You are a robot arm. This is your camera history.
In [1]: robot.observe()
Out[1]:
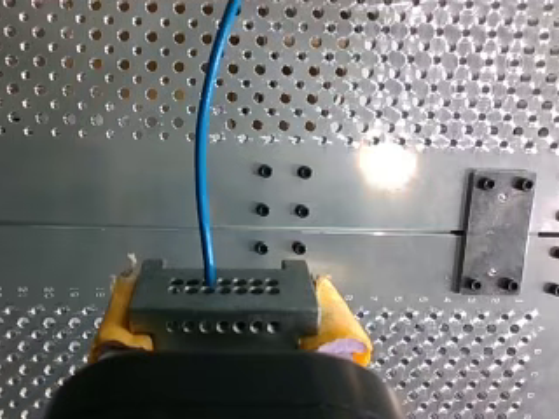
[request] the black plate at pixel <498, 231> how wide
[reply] 5.0 cm
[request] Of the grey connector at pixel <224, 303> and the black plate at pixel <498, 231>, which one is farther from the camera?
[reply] The black plate
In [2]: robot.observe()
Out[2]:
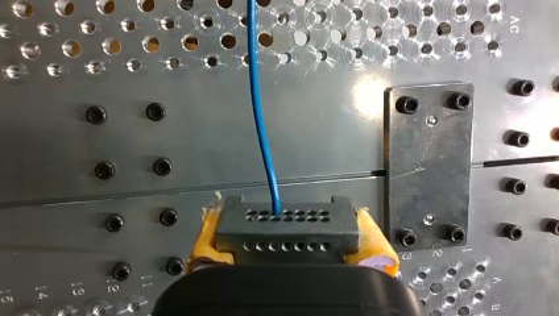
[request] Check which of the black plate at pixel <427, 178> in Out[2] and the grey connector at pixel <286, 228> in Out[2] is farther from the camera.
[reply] The black plate
